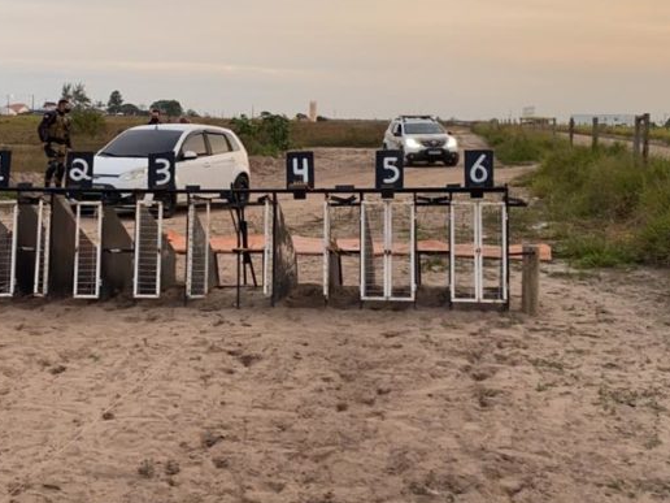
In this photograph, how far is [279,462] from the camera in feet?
17.3

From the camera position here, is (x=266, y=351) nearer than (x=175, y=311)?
Yes

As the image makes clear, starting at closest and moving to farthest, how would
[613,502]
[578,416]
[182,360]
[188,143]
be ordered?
[613,502]
[578,416]
[182,360]
[188,143]

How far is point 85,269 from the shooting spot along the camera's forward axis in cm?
971

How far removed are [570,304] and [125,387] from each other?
4484mm

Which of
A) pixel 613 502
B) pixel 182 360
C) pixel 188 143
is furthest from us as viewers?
pixel 188 143

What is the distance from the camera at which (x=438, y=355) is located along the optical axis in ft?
24.5

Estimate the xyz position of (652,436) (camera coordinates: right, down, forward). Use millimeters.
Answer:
(1646, 957, 5786)

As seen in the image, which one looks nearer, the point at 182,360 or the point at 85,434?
the point at 85,434

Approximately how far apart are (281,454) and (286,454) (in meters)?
0.03

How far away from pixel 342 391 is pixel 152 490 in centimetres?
192

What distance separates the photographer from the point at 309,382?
677 centimetres

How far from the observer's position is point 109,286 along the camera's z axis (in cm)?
966

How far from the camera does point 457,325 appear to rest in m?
8.56

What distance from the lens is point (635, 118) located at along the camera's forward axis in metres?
20.0

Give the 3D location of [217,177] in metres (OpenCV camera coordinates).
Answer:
(-1.96, -1.23, 18.06)

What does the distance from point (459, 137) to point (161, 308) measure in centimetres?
5519

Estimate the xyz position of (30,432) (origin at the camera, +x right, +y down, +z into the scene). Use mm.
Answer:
(-1610, 954, 5732)

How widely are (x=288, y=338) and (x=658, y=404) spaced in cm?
273

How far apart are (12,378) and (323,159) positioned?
3365cm

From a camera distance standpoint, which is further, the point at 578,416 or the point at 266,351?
the point at 266,351

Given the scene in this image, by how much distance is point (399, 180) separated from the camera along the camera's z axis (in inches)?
362

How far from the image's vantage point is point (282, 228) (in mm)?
9604
